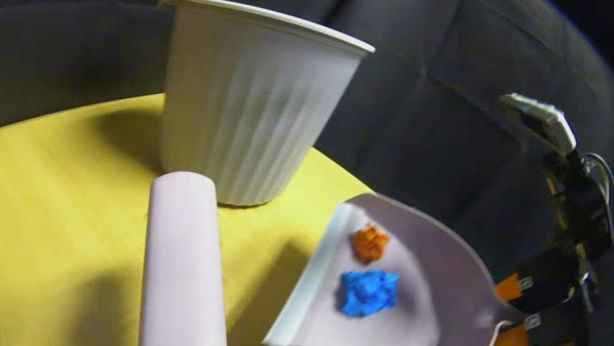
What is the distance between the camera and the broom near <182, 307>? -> 10.1 cm
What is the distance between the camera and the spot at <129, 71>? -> 38.2 cm
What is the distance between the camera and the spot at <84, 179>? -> 25.8 cm
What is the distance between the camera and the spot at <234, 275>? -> 24.3 cm
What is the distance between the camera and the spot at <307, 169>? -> 43.5 cm
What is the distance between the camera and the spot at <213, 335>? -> 9.9 cm
